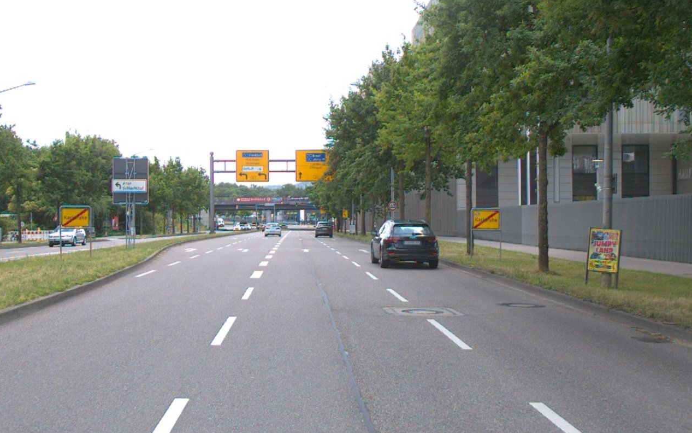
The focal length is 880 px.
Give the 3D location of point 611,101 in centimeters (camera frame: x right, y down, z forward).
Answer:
(519, -215, 1749)

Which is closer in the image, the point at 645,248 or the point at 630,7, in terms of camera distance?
the point at 630,7

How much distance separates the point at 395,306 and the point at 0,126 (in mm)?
45407

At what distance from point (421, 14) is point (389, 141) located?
22681mm

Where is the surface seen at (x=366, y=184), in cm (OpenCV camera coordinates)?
(169, -253, 7313)

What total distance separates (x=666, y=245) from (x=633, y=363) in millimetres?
24196

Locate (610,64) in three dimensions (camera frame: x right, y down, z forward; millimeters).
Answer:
(5035, -2759, 17011)

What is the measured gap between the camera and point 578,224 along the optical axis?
41637mm

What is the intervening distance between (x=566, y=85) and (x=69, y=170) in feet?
184

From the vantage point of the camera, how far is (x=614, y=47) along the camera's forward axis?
61.1 ft

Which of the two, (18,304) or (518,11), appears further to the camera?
(518,11)

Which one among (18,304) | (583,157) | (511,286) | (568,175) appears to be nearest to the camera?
(18,304)

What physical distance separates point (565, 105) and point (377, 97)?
85.9 ft

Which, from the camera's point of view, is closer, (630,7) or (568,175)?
(630,7)

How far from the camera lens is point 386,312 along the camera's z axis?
13936 millimetres

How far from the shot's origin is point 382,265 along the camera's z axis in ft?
89.6

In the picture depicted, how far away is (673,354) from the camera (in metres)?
10.1

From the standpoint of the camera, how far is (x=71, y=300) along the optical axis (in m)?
15.3

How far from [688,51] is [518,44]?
7323mm

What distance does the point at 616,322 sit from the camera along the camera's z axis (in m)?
13.1

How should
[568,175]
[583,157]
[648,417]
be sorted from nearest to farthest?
[648,417], [568,175], [583,157]

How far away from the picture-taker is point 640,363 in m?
9.58

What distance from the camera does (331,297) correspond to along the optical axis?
54.1ft
